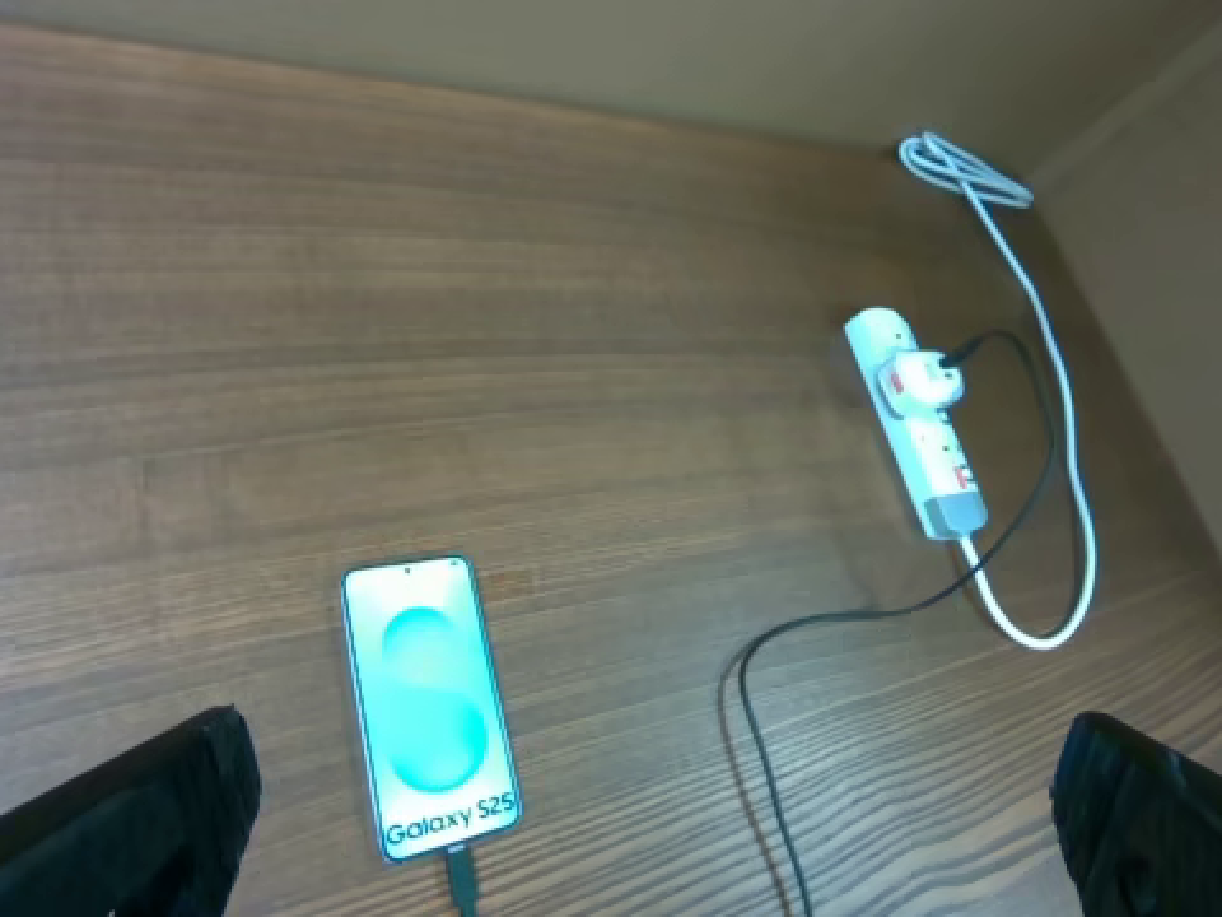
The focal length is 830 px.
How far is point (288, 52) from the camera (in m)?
0.546
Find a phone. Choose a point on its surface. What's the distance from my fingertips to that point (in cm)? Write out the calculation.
Where the fingertips would meet: pixel (660, 753), depth ~ 9.5 cm
Phone: pixel (444, 780), depth ~ 41.1 cm
Forward = object depth - fingertip depth = 41.1 - 9.5 = 31.6 cm
Right of the fingertips ~ -11.1 cm
Down from the fingertips ~ 12.6 cm
Total distance = sqrt(forward**2 + right**2 + down**2) = sqrt(31.6**2 + (-11.1)**2 + 12.6**2) = 35.8 cm
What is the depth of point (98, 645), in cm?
37.0
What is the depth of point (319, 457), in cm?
45.4
